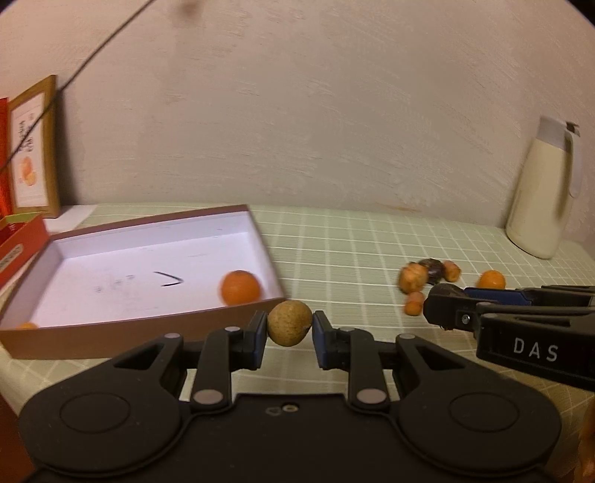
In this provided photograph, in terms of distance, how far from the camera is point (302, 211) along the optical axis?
1.551ft

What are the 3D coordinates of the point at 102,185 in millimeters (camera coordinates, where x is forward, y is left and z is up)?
(514, 434, 150)

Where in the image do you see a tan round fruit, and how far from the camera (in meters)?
(289, 323), 0.138 meters

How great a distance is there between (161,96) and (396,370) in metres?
0.545

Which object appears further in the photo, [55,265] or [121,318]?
[55,265]

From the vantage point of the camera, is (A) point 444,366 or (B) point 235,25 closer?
(A) point 444,366

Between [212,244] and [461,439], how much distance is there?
0.369 m

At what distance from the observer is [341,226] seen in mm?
436

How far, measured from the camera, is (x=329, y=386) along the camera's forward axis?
20.1 cm

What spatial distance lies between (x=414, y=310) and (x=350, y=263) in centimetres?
11.3

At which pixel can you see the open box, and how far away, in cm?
[156,327], 20.0 cm

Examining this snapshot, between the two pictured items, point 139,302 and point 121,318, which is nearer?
point 121,318

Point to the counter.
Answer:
[353,252]

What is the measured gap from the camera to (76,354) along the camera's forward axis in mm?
190

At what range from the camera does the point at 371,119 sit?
0.425m

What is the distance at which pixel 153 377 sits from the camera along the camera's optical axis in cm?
6.3

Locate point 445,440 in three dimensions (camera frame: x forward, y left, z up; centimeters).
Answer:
(4.0, -3.1, -3.9)

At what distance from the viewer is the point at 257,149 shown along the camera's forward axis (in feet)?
1.537

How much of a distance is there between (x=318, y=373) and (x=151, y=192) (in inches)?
19.54

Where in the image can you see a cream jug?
(541,193)

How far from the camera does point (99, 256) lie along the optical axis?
0.338 m
